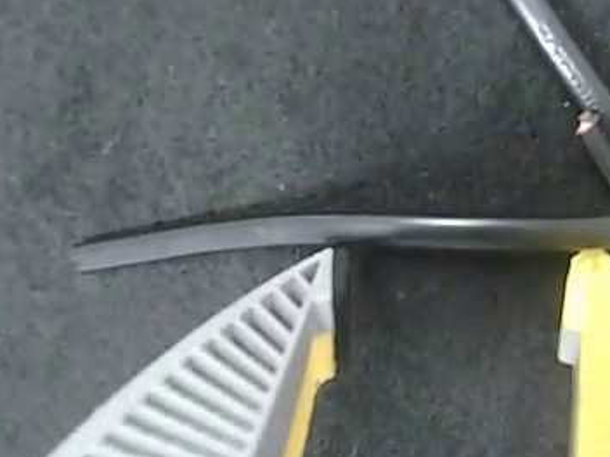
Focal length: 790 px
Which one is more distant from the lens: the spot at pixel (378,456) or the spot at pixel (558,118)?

the spot at pixel (378,456)

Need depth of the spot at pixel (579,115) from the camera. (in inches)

roughly 4.8 inches

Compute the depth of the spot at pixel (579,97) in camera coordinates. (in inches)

roughly 4.7 inches

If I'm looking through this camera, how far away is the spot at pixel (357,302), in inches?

roughly 5.4 inches

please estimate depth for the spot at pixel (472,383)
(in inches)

roughly 5.4 inches

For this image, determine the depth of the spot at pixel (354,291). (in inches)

roughly 5.3 inches

